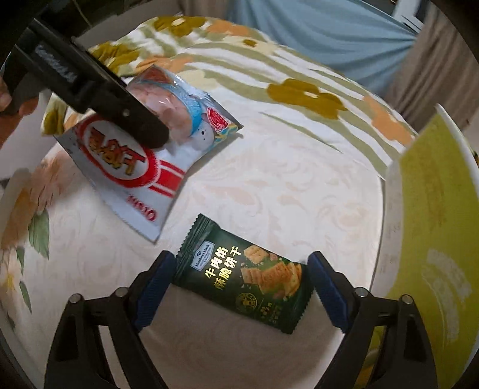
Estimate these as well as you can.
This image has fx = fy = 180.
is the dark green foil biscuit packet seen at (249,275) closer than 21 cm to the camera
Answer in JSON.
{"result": true}
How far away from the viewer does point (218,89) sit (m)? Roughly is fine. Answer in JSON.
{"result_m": 0.49}
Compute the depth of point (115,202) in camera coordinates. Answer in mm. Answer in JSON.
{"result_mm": 112}
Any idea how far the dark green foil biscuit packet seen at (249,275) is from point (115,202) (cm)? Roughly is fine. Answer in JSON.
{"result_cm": 11}
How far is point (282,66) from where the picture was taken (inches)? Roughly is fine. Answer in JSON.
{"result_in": 23}
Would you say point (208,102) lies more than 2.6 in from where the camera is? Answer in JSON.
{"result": true}
